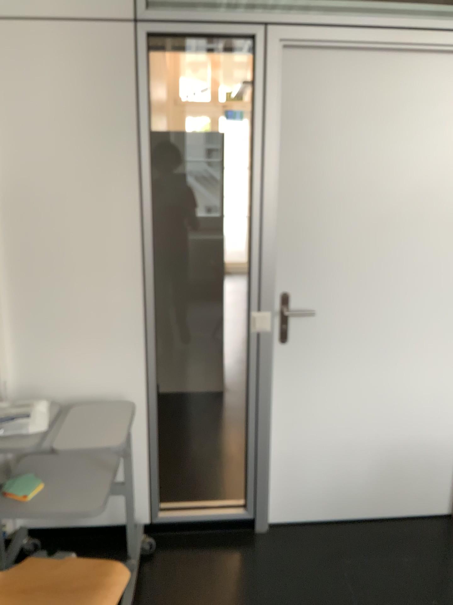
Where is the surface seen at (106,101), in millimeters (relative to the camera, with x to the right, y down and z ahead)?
(-441, -716, 1890)

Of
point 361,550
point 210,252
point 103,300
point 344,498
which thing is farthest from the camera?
point 210,252

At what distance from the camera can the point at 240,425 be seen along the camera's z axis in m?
3.33

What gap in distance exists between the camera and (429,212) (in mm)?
2131

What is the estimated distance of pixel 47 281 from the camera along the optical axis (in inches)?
80.0

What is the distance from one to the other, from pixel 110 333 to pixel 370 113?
1.36 metres

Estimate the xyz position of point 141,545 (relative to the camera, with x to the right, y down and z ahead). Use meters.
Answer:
(-0.37, 1.09, 2.24)

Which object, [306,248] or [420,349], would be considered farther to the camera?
[420,349]

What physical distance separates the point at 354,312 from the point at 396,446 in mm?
697

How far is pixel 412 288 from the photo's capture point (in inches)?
86.7

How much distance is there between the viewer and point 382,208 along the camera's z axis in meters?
2.11

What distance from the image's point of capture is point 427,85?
79.1 inches

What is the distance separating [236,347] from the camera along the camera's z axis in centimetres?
420

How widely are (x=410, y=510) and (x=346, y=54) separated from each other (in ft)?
6.78

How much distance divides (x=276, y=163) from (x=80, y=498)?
1.42 m

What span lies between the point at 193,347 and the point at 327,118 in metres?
2.20

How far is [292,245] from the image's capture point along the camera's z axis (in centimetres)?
212

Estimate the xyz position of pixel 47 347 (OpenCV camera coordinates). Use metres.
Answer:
(-0.73, 0.21, 2.09)

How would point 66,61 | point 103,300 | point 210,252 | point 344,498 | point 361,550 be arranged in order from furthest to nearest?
point 210,252, point 344,498, point 361,550, point 103,300, point 66,61

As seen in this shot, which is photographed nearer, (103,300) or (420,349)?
(103,300)

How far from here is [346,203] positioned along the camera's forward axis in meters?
2.09

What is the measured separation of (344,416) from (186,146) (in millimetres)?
2097

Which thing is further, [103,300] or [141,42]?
[103,300]
